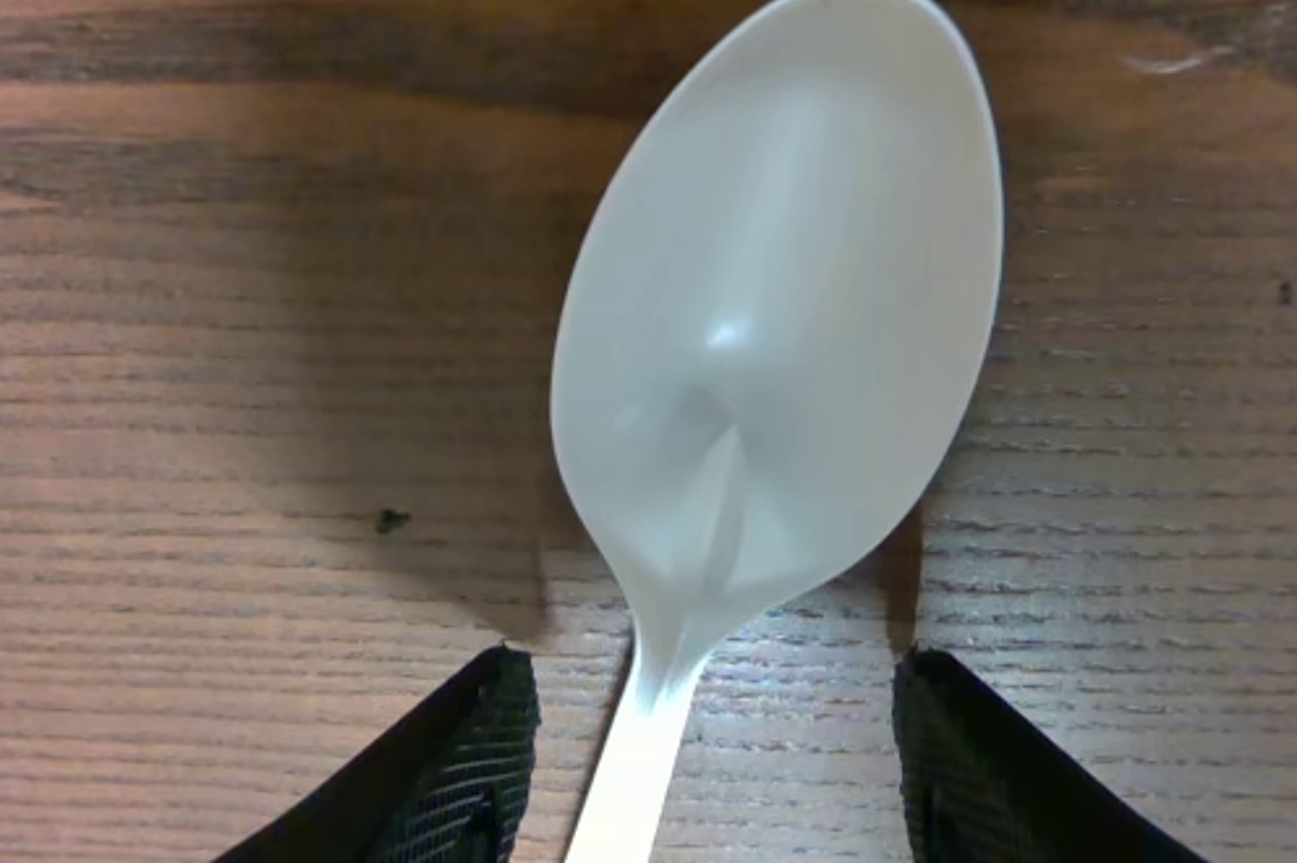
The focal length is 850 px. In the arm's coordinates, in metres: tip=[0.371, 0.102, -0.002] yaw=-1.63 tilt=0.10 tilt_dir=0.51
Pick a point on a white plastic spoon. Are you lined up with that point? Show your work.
White plastic spoon: pixel (777, 315)
Where the gripper would land: (698, 669)
Gap right in the picture ≈ 0.007 m
Gap up in the picture ≈ 0.043 m
Picture right, in the arm's axes = (cos(yaw), sin(yaw)) = (cos(-1.63), sin(-1.63)) = (-0.059, -0.998)
Picture up, in the arm's axes = (-sin(yaw), cos(yaw)) = (0.998, -0.059)
Move = gap right × picture right + gap up × picture up = 0.007 × (-0.059, -0.998) + 0.043 × (0.998, -0.059) = (0.043, -0.010) m
New position = tip + move = (0.371, 0.102) + (0.043, -0.010) = (0.414, 0.092) m
Length of the move = √(0.043² + (-0.010)²) = 0.044 m
Lined up (within 0.02 m)? 0.044 ≥ 0.02, so no
